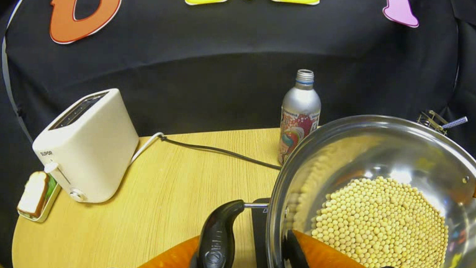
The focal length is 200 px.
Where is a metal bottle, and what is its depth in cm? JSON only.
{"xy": [299, 114], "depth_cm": 26.4}
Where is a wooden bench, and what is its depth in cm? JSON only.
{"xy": [157, 204], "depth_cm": 27.7}
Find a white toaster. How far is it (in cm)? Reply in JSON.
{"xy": [86, 145], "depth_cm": 22.7}
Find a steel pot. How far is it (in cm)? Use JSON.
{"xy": [387, 173], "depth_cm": 20.4}
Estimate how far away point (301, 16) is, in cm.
37.7
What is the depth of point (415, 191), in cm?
18.2
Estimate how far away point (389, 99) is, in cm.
49.9
